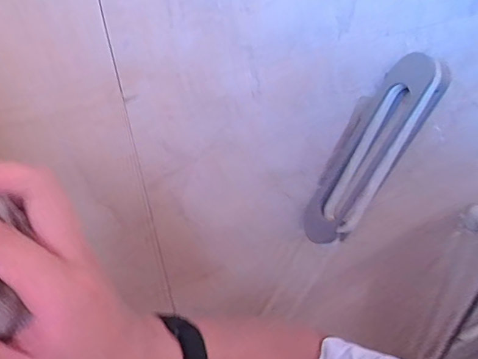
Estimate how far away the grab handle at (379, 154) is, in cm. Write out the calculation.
Edge pixels: (429, 56), (309, 239)
Actual size ~ 30.3 cm
Size in the image = sqrt((429 - 309)**2 + (239 - 56)**2) = 219 px
Focal length ~ 400 px
Depth = focal length * actual size / size in the image = 400 * 30.3 / 219 = 55.3 cm
